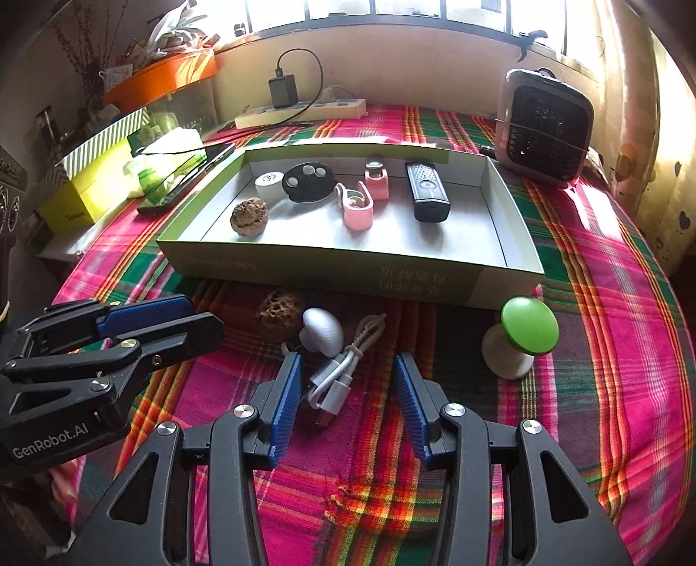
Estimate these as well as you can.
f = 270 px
1. Check which of pixel (489, 236) and pixel (514, 263) is farther from the camera.
pixel (489, 236)
2. Say which is nearer to the lens: pixel (448, 392) or pixel (262, 70).
pixel (448, 392)
3. How far is pixel (431, 390) away from pixel (493, 242), in mm? Leave out the unit.
137
4. camera to pixel (359, 464) distance pls
Answer in mm. Leave out the unit.
100
5. What is the depth value of pixel (493, 242), in mm? Leave out the unit.
176
